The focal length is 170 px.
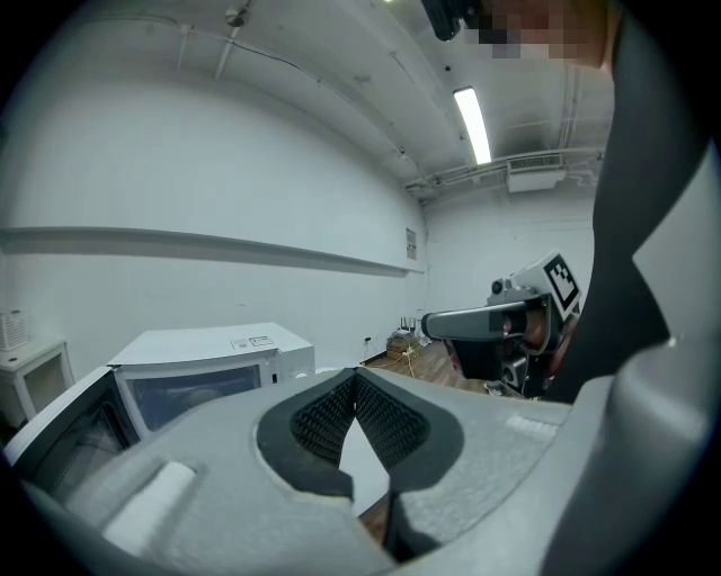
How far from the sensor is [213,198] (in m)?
0.892

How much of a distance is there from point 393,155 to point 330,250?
1.836m

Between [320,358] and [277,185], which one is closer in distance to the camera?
[320,358]

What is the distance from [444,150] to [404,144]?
2.109 feet

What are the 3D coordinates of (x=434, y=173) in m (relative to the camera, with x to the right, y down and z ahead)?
(1.219, -1.817, 2.307)

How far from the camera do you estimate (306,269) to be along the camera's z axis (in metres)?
1.629

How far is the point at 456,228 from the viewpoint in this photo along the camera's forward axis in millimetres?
2999

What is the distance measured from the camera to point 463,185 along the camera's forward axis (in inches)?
110.40

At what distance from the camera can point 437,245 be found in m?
3.284

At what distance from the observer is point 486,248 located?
2655mm

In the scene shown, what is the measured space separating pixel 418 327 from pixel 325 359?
280.0 centimetres

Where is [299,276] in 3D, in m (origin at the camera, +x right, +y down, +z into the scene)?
(-0.562, -0.099, 1.565)

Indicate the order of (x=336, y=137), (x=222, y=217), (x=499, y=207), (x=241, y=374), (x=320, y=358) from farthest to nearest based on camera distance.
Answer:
(x=499, y=207)
(x=336, y=137)
(x=222, y=217)
(x=320, y=358)
(x=241, y=374)

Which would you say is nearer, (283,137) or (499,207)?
(283,137)

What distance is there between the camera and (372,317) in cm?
236.5

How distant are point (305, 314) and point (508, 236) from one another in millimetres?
3463

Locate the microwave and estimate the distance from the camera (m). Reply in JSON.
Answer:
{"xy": [214, 358], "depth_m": 0.248}

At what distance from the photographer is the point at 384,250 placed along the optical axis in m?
2.357
